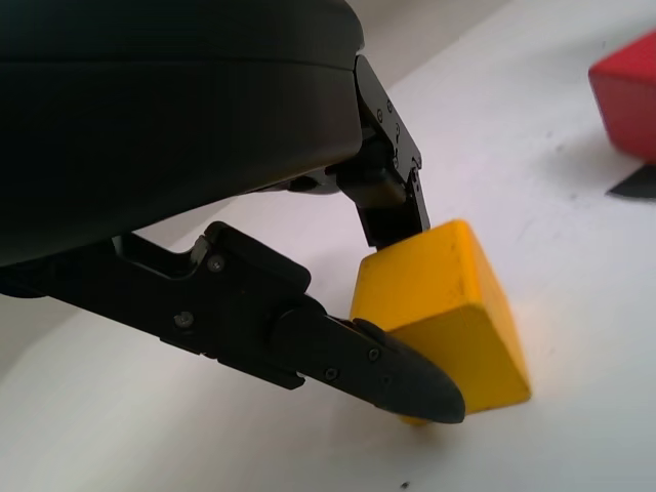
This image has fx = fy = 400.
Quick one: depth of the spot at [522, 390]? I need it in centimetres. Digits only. 12.7
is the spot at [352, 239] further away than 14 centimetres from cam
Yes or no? Yes.
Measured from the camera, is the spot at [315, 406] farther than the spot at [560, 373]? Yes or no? Yes.
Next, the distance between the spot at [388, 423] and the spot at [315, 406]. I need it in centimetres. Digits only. 4.0
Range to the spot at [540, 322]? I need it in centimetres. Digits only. 15.4
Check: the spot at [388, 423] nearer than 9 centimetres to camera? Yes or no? No.
